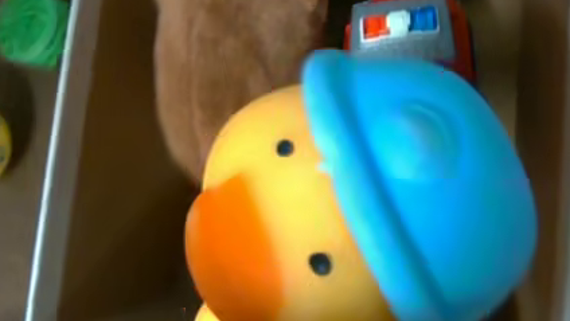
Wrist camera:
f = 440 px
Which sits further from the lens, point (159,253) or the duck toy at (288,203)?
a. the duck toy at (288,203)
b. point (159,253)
b.
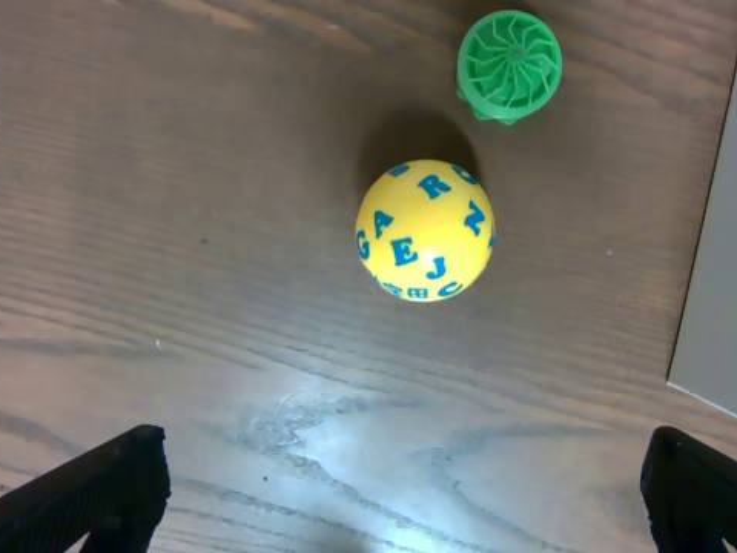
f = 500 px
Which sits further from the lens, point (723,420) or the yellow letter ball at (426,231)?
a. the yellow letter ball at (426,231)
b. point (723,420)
b.
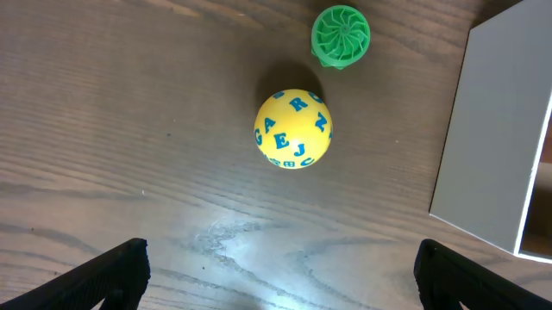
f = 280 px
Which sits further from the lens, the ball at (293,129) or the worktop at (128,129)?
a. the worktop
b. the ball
a.
